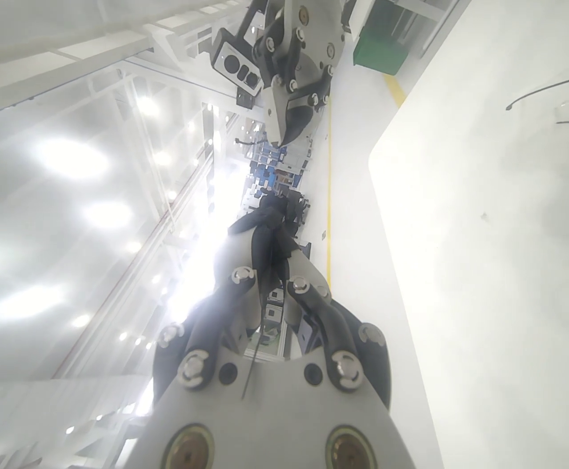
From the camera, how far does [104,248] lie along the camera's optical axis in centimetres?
878.3

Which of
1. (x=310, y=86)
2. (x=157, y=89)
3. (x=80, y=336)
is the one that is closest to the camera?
(x=310, y=86)

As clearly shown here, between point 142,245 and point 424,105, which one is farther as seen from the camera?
point 142,245

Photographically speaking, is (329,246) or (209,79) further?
(209,79)

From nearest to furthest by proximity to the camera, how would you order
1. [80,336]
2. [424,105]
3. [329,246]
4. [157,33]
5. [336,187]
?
[424,105] < [329,246] < [336,187] < [157,33] < [80,336]

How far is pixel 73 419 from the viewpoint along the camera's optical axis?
10.649 m

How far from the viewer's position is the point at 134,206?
937.8 centimetres

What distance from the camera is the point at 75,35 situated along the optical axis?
5.011 meters

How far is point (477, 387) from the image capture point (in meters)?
0.247

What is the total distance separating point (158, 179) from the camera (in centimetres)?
979.3

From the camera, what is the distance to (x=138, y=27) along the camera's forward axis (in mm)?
6264

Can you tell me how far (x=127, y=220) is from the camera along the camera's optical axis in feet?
30.465

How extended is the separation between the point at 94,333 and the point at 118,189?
7.245 metres

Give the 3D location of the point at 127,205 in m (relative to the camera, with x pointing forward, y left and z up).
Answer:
(9.042, 6.650, 1.247)

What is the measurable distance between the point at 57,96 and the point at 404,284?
9165 millimetres

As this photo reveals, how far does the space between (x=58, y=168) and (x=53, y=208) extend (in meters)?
1.337

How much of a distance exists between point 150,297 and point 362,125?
13.759 meters

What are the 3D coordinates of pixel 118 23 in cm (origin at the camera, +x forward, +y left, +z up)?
(586.3, 460.3, 619.4)

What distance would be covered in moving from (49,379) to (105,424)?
675.6 centimetres

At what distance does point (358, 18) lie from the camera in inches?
71.04

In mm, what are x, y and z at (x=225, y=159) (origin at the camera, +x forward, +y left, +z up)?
(10418, 2554, 3893)

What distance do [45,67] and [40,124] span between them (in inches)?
93.37

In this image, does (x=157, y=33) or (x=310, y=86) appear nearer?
(x=310, y=86)
